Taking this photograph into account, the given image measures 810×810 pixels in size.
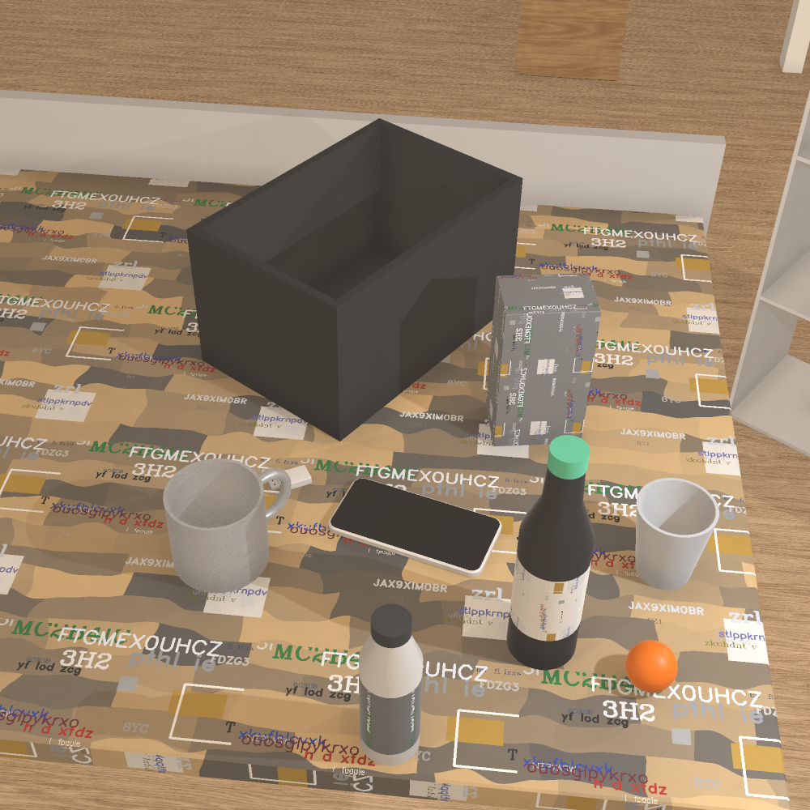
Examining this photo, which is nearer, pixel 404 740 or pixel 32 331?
pixel 404 740

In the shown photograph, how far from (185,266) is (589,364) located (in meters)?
0.543

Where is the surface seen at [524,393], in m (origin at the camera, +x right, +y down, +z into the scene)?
(0.117, -0.011, 1.189)

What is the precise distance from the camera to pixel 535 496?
118.4cm

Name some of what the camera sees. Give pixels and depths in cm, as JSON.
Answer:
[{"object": "ball", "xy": [651, 666], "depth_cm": 99.0}, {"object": "cup", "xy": [674, 515], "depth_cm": 110.9}]

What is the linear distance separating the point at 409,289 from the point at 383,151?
0.261 metres

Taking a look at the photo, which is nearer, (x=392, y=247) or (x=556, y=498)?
(x=556, y=498)

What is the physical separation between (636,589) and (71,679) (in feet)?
1.634

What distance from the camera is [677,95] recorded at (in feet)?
11.871

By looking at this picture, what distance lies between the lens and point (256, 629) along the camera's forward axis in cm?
105.8

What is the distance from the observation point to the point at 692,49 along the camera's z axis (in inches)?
151.61

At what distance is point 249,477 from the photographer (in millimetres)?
1095

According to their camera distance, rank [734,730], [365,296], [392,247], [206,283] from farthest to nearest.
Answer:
[392,247] → [206,283] → [365,296] → [734,730]

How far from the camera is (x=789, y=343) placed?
8.770ft

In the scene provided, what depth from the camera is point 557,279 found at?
3.822ft

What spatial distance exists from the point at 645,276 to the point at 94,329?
0.648m

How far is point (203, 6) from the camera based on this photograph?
4023 millimetres

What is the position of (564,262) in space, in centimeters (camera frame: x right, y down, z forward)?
(19.4, -17.4, 148.0)
